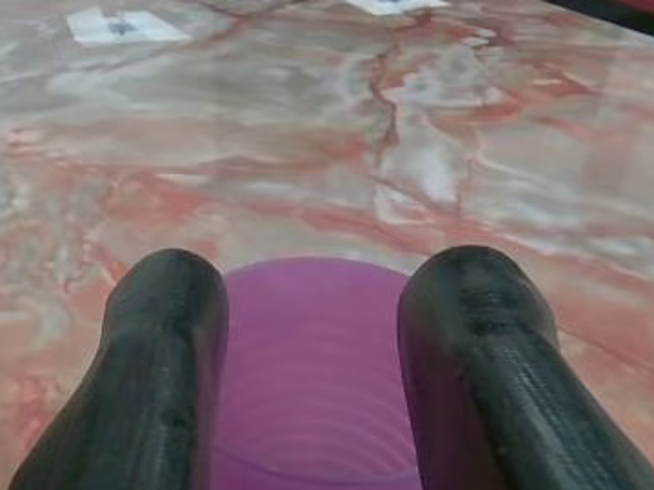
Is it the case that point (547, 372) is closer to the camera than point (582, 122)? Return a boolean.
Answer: true
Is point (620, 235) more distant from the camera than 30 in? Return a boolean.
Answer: false
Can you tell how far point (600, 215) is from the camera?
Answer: around 15.8 in
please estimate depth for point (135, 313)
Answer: around 3.4 in
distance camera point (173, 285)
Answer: around 3.7 in
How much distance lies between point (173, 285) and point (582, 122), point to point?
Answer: around 18.7 in
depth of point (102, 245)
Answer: around 13.7 in
